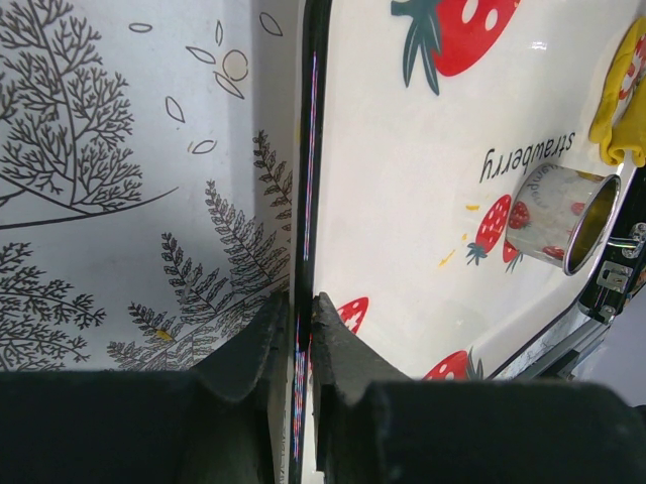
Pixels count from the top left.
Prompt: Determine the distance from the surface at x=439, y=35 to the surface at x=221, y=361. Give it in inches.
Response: 5.1 inches

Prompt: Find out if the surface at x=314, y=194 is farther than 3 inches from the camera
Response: Yes

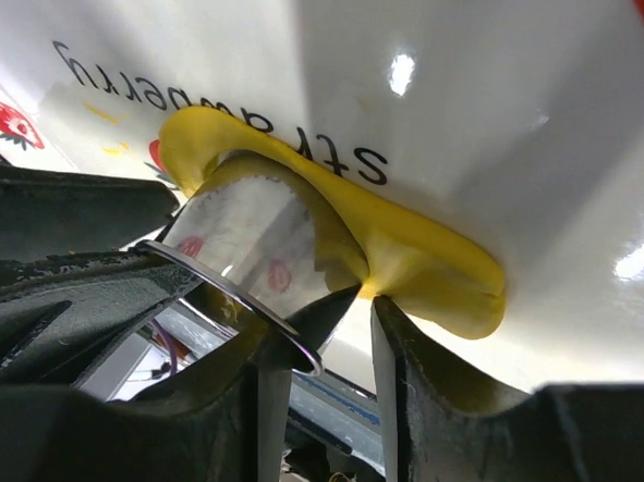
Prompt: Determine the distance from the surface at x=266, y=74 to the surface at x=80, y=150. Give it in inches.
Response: 5.9 inches

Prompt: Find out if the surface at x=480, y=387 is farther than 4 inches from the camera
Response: No

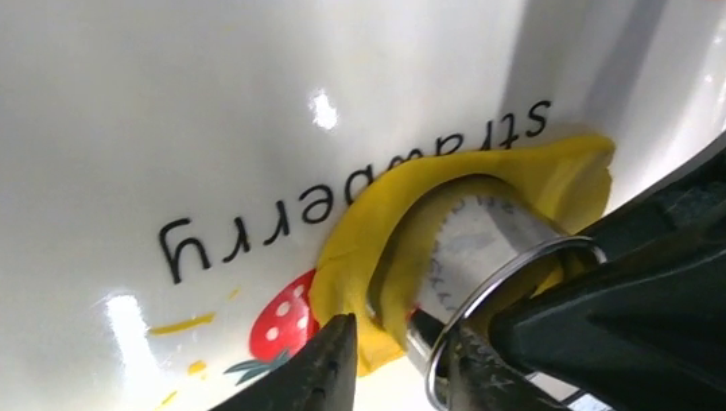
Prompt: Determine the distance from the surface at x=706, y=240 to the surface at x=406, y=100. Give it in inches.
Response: 2.8 inches

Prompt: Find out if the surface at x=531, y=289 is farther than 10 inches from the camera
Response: No

